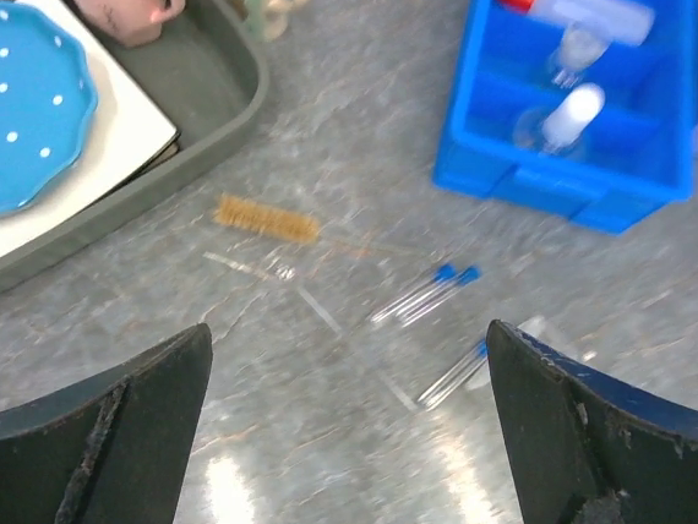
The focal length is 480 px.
### Please tell me whether the surface at x=369, y=236 or the surface at x=585, y=434 is farther from the camera.
the surface at x=369, y=236

### Could you tell me how far apart the surface at x=246, y=85 and the surface at x=369, y=236 really are in inches?
7.2 inches

### Determine the distance from the surface at x=476, y=160 to the surface at x=621, y=337. I need it in inches.
8.0 inches

### Does the surface at x=246, y=85 appear deeper in the image than the surface at x=70, y=202? Return a boolean.
true

### depth from camera for the surface at x=691, y=32
I need it in inches.
16.9 inches

### what is distance of the surface at x=476, y=160 to the camera
I need it in inches.
15.7 inches

### Report the depth value at the surface at x=621, y=337. I need it in inches.
16.5 inches

